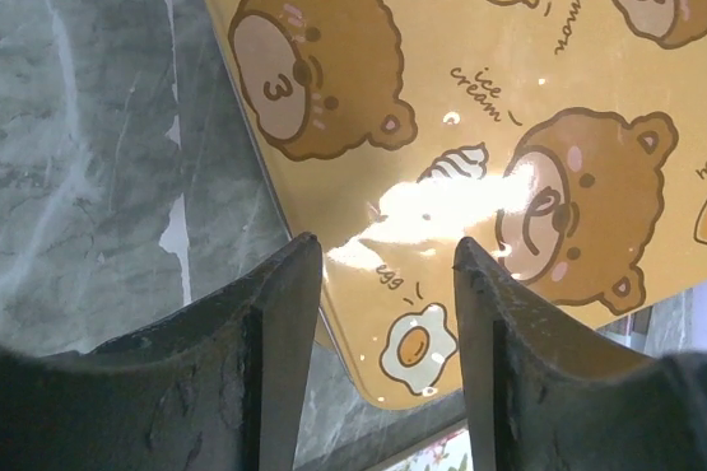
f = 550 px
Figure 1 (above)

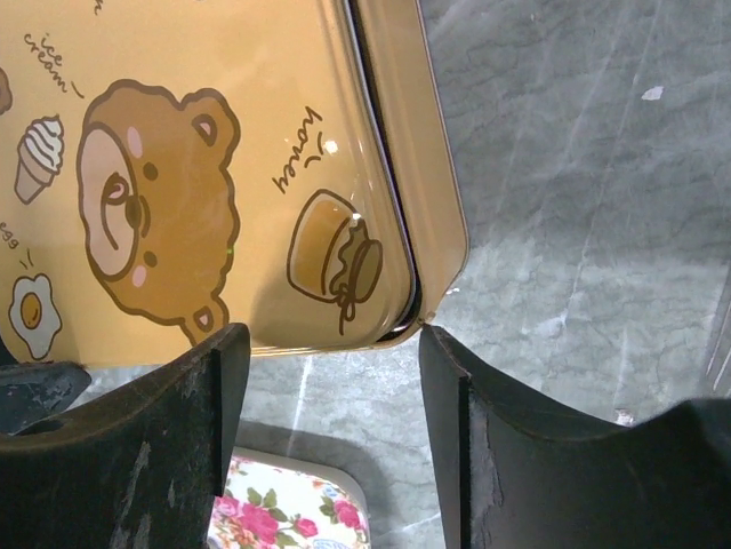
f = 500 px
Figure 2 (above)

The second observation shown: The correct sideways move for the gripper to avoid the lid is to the right.
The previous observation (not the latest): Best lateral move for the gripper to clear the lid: left.
